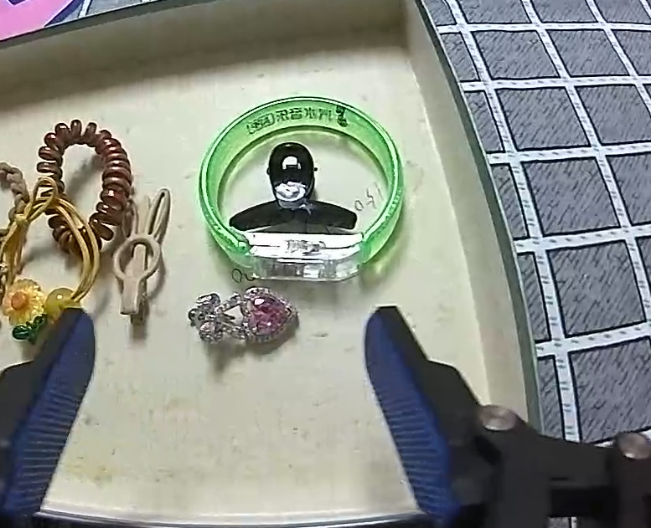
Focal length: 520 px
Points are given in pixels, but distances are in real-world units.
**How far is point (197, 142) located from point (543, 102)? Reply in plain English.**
It's about 0.155 meters.

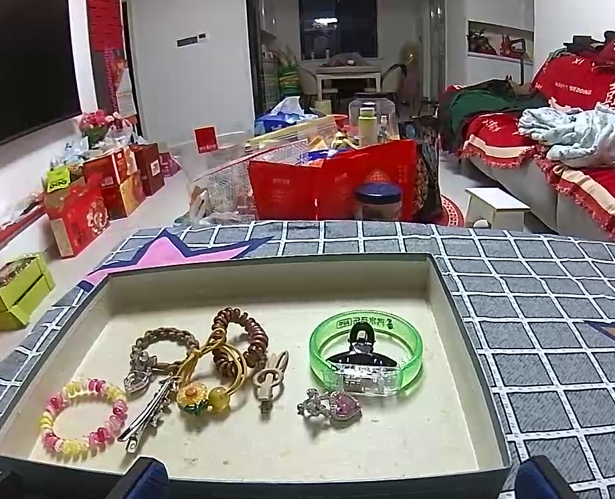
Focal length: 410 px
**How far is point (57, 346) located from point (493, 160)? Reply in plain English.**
It's about 2.114 meters.

